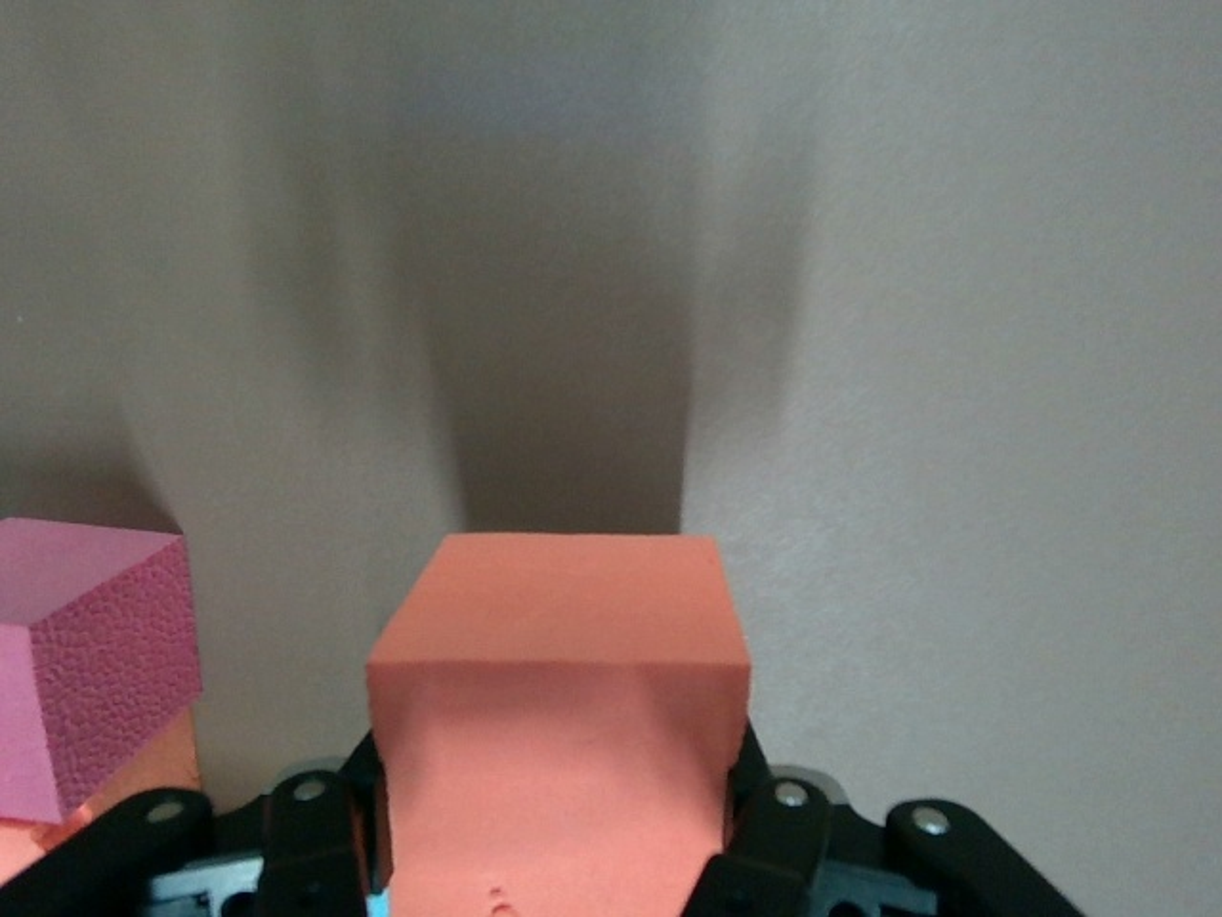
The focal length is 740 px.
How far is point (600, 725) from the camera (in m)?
0.117
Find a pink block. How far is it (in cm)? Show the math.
Location: (100, 660)
Edge pixels: (101, 528), (101, 786)
Size in the image = 786 − 528 = 258 px
True size ≈ 7.5 cm
Depth = focal length × true size / size in the image = 740 × 7.5 / 258 = 21.5 cm
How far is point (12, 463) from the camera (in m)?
0.229
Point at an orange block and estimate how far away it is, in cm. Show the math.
Location: (558, 677)
Edge pixels: (373, 725), (743, 725)
Size in the image = 743 − 373 = 370 px
True size ≈ 6.0 cm
Depth = focal length × true size / size in the image = 740 × 6.0 / 370 = 12.0 cm
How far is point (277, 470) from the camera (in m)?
0.223
